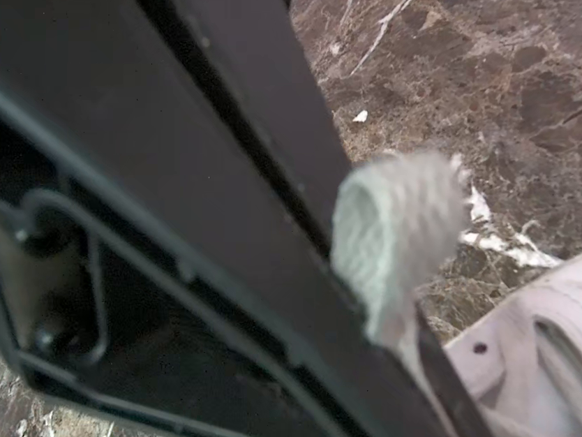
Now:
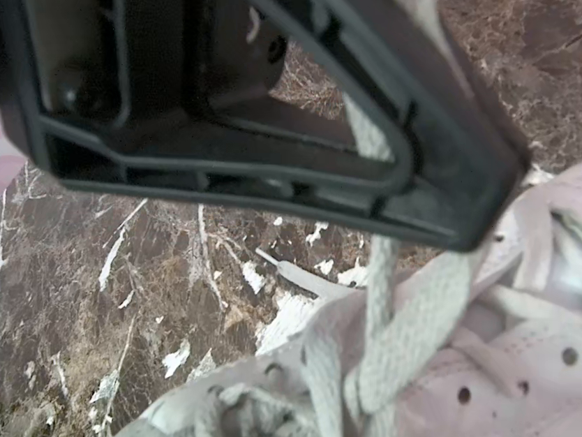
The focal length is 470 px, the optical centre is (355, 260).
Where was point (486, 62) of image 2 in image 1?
[483, 135]
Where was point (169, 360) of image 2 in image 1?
hidden
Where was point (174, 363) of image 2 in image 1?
hidden
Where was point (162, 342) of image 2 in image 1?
hidden
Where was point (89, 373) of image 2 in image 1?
out of view
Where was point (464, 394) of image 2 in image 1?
out of view
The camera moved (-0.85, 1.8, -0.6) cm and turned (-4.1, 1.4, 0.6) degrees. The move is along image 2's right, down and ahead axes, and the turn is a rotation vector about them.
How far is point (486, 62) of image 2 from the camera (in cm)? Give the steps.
In image 1: (483, 135)
Lens distortion: small, but non-square pixels can throw off triangulation
Estimated depth ≈ 24.1 cm
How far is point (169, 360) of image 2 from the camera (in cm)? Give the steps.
In image 1: hidden, so can't triangulate
Estimated depth ≈ 28.8 cm
